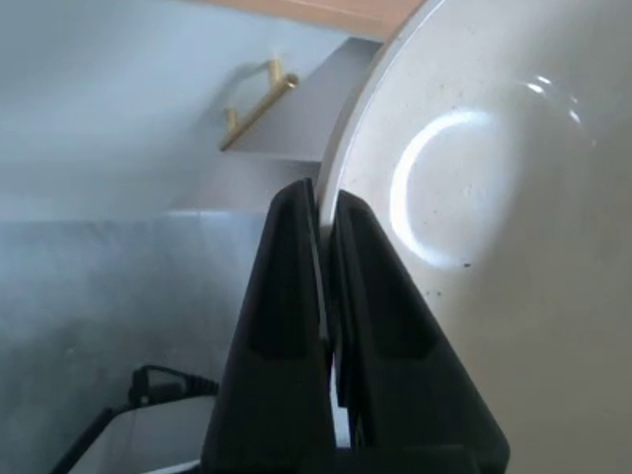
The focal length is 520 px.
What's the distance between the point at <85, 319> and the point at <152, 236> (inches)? Estimated: 7.7in.
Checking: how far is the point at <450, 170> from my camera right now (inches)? The camera is 6.5in from the point at <450, 170>.
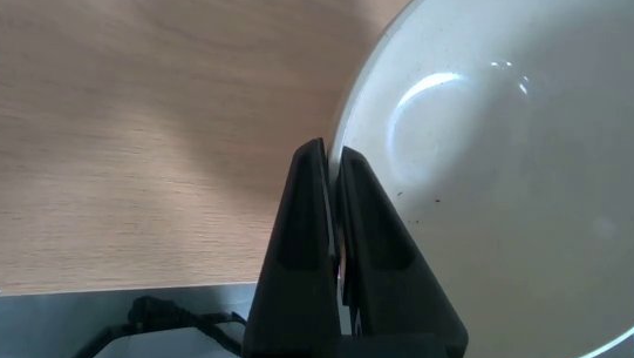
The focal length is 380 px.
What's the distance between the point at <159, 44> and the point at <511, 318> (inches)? Estimated: 7.5in.
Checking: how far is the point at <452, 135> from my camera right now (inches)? The camera is 6.7in from the point at <452, 135>.
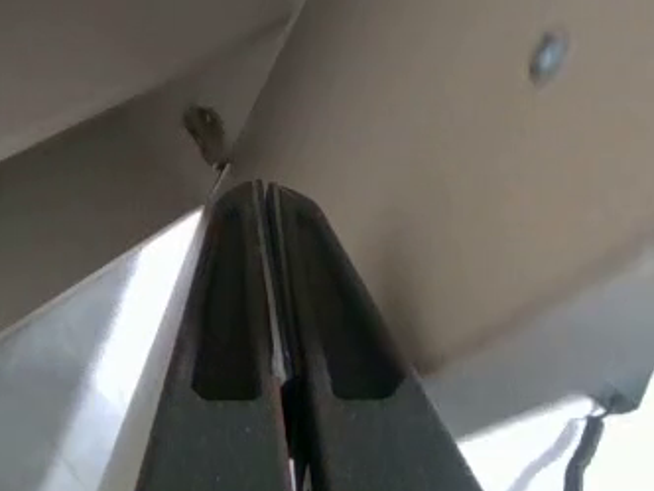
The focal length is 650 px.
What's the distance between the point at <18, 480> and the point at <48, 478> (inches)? Estimated: 1.2in.
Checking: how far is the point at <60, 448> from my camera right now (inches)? The camera is 25.9in from the point at <60, 448>.
